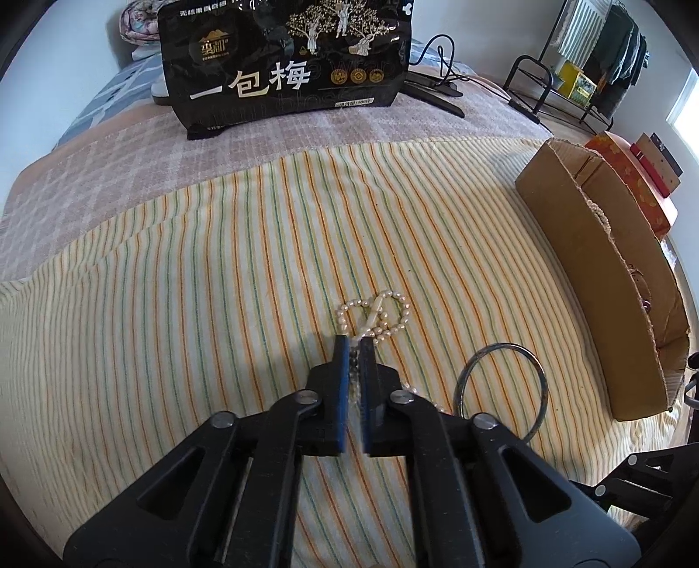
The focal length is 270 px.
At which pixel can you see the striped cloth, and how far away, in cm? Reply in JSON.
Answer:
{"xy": [174, 284], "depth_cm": 13.6}

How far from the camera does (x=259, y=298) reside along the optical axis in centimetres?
14.0

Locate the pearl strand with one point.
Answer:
[378, 315]

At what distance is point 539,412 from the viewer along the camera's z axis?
0.124m

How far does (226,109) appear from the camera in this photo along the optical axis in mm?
191

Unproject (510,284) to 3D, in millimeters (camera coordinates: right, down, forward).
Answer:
(111, 5, 164)

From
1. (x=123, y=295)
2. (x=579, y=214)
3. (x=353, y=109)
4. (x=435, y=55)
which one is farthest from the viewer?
(x=435, y=55)

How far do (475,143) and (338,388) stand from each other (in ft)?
0.931

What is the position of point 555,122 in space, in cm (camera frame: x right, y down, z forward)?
(153.8, -115.6, 132.8)

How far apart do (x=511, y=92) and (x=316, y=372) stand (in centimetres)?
210.7

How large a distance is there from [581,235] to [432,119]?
8.06 inches

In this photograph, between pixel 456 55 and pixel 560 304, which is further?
pixel 456 55

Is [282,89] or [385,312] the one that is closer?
[385,312]

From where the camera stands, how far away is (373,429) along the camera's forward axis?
7.1 cm

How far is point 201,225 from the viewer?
6.16 inches

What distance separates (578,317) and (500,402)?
11.2 cm

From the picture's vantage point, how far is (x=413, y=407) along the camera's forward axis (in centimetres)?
7.5

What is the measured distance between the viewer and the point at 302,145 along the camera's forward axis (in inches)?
8.01

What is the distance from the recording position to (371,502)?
3.83 inches
